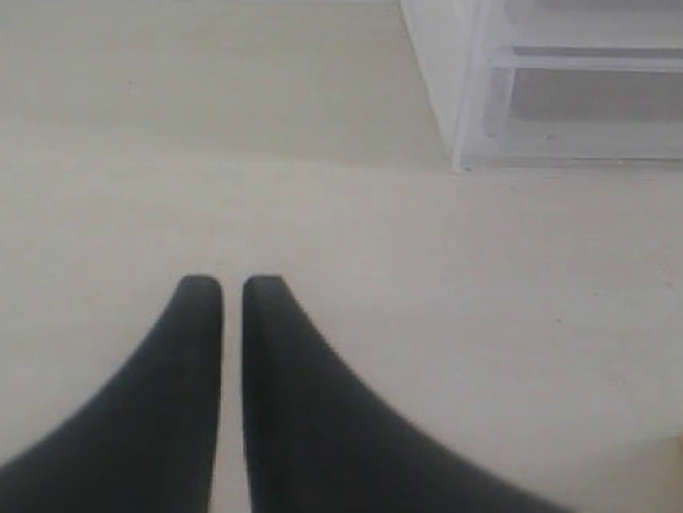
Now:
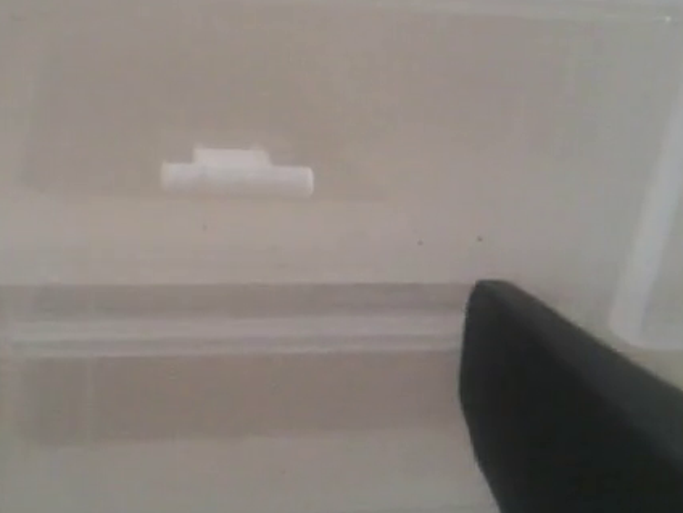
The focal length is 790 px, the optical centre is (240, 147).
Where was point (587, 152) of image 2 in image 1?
out of view
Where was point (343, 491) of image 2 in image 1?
out of view
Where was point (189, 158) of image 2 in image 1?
out of view
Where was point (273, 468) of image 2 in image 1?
[676, 17]
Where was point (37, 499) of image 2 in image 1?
[558, 23]
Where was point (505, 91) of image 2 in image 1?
out of view
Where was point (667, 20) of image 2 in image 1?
out of view
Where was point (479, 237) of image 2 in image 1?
out of view
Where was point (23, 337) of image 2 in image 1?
out of view
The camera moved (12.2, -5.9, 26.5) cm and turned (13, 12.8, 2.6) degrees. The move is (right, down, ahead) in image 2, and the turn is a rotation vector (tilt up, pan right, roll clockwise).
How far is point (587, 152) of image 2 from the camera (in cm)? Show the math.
In image 1: out of view, so can't triangulate
Estimated depth ≈ 17.4 cm
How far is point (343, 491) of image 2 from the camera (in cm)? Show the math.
In image 1: out of view, so can't triangulate
Estimated depth ≈ 20.9 cm
